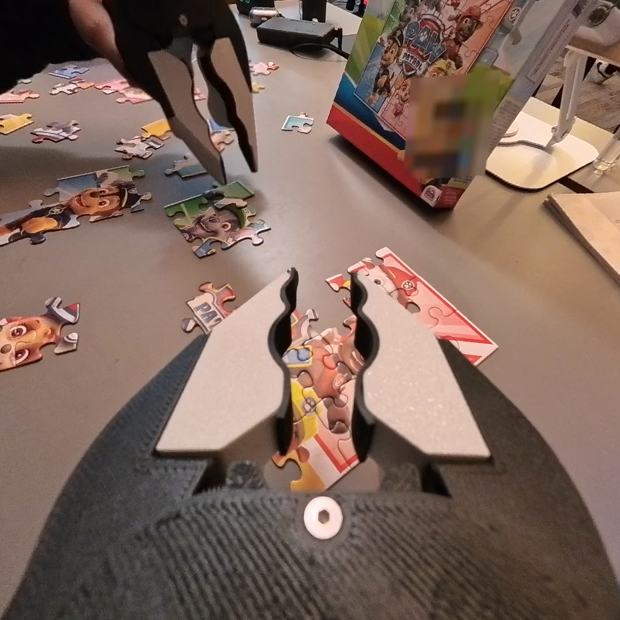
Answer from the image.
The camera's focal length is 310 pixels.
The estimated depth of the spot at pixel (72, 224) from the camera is 278 mm.
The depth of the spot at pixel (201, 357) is 88 mm.
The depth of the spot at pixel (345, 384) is 199 mm.
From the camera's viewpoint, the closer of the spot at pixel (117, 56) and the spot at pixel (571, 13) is the spot at pixel (571, 13).
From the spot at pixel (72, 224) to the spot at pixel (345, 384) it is 268 mm.
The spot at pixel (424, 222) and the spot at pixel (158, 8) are 260 mm apart.
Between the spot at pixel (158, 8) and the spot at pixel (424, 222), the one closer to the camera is the spot at pixel (158, 8).
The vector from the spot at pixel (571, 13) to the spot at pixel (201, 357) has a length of 308 mm.
